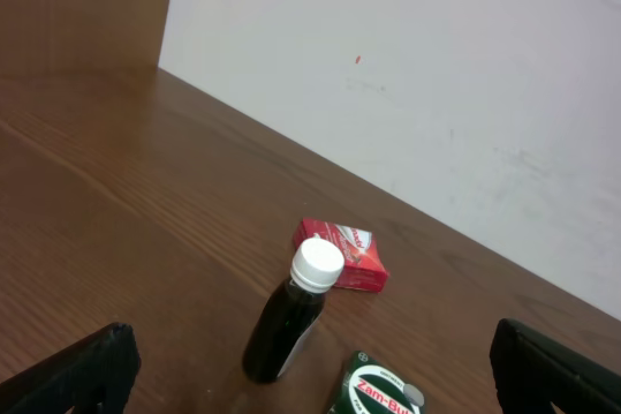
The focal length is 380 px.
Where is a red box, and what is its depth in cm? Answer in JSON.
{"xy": [365, 275], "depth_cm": 37.6}
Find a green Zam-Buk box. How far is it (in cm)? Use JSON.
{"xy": [373, 393], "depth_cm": 26.2}
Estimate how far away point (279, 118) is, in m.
0.67
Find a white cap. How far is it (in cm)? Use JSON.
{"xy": [317, 266], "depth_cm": 21.7}
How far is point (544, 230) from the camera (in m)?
0.56
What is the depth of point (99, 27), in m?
0.57
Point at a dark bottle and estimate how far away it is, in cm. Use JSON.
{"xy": [294, 307], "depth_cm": 22.9}
